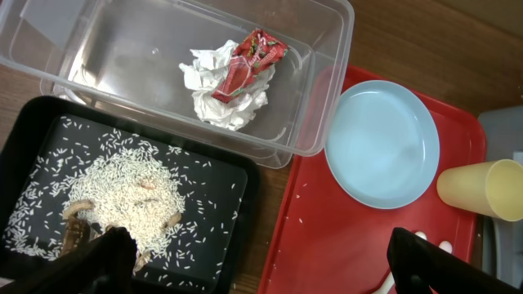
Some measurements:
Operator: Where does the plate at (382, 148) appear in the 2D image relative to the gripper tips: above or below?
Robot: above
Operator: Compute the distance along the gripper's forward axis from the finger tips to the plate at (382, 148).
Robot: 28.3 centimetres
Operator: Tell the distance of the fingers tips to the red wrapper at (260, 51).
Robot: 30.3 centimetres
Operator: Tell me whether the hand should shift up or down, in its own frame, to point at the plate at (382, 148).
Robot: down
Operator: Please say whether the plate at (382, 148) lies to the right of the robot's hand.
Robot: yes
